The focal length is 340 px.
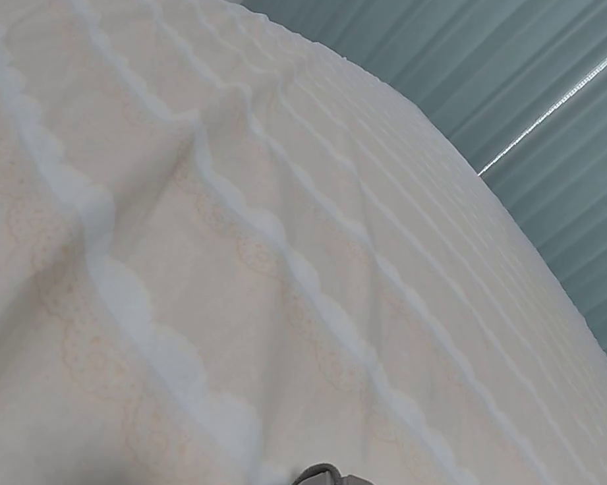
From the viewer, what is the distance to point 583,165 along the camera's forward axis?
109.4cm

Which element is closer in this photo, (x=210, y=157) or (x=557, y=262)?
(x=210, y=157)

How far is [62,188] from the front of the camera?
4.49 inches

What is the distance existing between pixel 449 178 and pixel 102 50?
566 mm

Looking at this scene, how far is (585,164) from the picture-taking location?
1088 mm

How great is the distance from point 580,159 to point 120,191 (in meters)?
1.54

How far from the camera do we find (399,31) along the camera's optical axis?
145.8 centimetres

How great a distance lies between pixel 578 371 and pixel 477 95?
1.24 m

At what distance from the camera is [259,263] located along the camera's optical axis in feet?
0.49

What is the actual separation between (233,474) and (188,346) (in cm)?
4.3

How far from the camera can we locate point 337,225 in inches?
8.54

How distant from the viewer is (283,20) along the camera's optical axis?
1.82 m

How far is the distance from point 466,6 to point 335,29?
0.65 meters

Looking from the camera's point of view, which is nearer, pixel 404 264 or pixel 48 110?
pixel 48 110

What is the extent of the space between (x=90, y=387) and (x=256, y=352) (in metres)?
0.06

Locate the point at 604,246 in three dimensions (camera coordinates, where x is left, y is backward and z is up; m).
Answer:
(-1.195, -1.076, 0.039)

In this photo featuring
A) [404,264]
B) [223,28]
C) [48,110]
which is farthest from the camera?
[223,28]

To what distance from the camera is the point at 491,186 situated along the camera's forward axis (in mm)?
1324

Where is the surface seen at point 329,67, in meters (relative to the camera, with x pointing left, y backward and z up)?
(-0.041, -0.573, 0.304)

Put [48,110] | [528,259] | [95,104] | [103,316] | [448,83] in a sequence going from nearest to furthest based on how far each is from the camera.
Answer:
[103,316]
[48,110]
[95,104]
[528,259]
[448,83]

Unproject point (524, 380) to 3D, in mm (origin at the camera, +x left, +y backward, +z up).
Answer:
(-201, -254, -119)

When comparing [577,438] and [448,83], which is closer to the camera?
[577,438]

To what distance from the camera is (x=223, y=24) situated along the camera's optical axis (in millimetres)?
380
